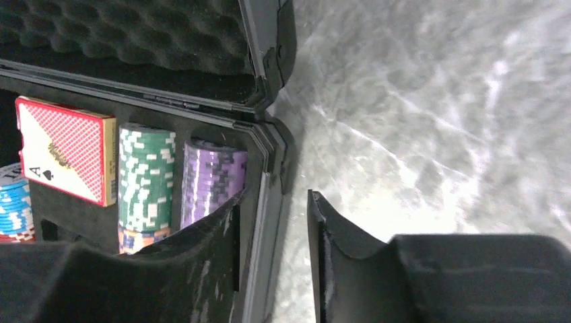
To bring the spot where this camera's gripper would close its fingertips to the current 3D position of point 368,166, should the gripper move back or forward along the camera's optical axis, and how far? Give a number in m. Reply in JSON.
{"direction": "forward", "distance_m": 0.049}

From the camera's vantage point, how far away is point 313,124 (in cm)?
20.6

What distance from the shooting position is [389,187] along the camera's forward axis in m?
0.196

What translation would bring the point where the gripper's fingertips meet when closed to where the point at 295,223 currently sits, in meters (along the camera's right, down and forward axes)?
(0.009, 0.031, 0.078)

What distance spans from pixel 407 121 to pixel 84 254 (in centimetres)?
18.1

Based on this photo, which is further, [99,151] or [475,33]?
[99,151]

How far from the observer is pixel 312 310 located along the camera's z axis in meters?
0.239

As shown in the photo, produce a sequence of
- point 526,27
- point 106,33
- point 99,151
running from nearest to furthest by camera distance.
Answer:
point 526,27 → point 106,33 → point 99,151

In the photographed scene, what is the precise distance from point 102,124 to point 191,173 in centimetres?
8.1

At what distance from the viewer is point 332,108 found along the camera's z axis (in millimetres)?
198

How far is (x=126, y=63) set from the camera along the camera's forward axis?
0.606ft

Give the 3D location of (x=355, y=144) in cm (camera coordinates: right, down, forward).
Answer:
(4.4, -1.1, 19.8)

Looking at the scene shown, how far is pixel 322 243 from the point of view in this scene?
9.4cm

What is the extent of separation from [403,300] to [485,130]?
16.9 centimetres

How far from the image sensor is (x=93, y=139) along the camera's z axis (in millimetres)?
201

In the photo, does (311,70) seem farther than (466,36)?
Yes

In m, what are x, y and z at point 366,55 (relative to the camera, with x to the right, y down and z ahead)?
(0.048, -0.066, 0.184)

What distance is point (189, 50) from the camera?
0.156 meters

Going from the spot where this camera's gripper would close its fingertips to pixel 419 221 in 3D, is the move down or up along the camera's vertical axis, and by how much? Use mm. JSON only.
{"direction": "down", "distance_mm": 22}

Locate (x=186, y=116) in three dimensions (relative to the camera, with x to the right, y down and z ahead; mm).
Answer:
(-61, -26, 172)

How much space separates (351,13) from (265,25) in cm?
7.5

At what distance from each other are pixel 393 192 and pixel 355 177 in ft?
0.088

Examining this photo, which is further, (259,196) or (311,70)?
(311,70)

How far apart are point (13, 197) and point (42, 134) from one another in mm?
78

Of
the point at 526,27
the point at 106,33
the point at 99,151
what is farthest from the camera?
the point at 99,151

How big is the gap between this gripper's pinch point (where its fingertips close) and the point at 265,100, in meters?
0.051

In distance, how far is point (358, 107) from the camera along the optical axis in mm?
192
